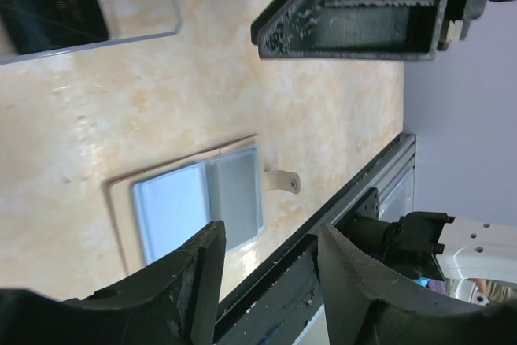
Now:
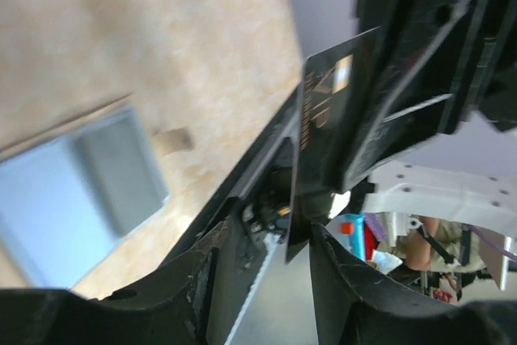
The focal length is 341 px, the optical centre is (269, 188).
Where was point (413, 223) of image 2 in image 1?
[479, 299]
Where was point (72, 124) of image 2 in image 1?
[209, 153]
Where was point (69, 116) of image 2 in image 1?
[209, 146]
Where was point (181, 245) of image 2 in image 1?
[261, 270]
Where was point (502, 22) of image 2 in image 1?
moved
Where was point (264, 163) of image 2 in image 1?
[347, 209]
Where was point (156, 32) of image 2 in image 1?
[287, 82]
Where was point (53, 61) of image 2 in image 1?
[209, 101]
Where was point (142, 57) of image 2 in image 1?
[271, 103]
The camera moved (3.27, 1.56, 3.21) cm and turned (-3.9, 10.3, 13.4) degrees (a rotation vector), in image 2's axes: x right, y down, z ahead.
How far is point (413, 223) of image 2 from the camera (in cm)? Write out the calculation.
Same point in image 1: (479, 299)
Lens distortion: small
Corrected for the turn = (479, 299) rotated by (3.9, -10.3, -13.4) degrees = (415, 226)
Disparity in y = 226 - 223 = 3 px, too small to triangulate
Depth ≈ 142.5 cm
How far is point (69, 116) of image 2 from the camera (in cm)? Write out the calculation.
Same point in image 1: (209, 146)
Lens distortion: small
Corrected for the turn = (209, 146) rotated by (3.9, -10.3, -13.4) degrees = (131, 143)
Disparity in x = 131 - 69 = 62 px
Pixels from centre = 131 - 269 = -138 px
Depth = (focal length · move right - pixels from centre · move ahead) / disparity = (341 · 3.27 - (-138) · 3.21) / 62 = (1115.07 - (-442.98)) / 62 = 1558.05 / 62 = 25.1 cm
